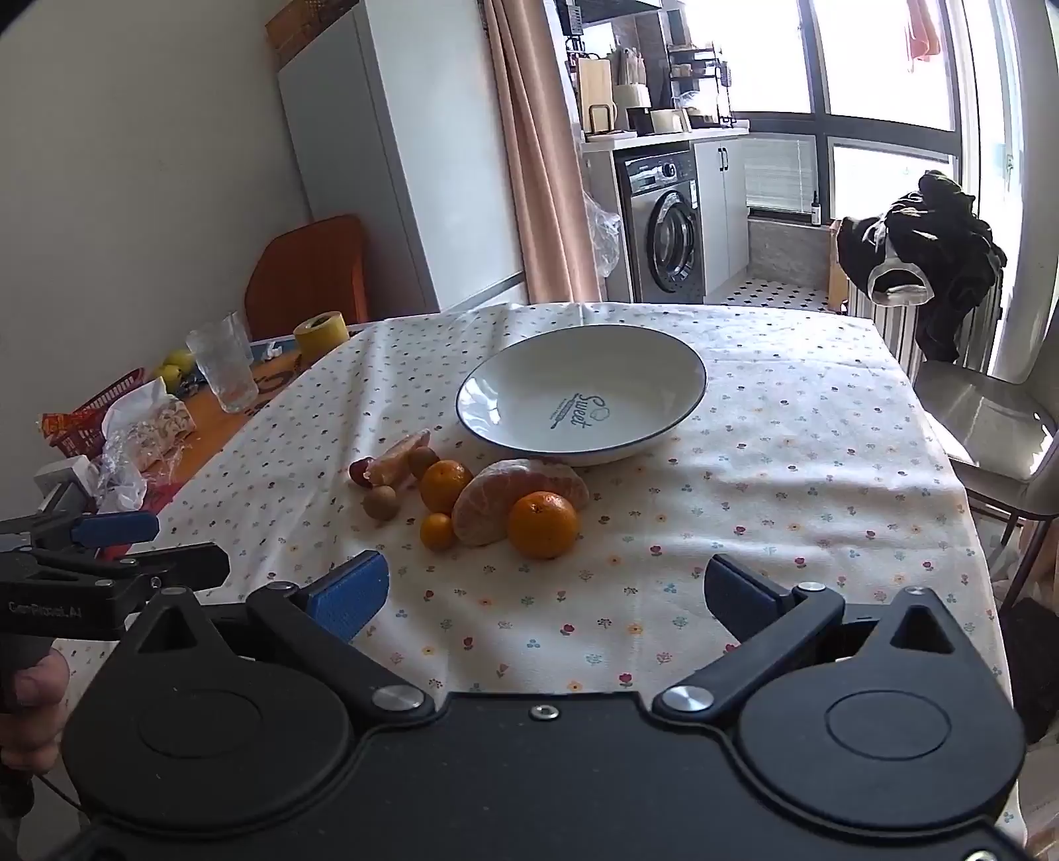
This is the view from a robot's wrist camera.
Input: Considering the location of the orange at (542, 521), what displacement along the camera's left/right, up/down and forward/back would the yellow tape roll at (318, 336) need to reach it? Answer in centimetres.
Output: right by 32.2 cm, down by 19.4 cm and back by 35.9 cm
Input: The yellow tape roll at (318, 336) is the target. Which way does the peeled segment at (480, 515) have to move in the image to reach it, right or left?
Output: left
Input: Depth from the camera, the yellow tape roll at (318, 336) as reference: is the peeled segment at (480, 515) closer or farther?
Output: closer
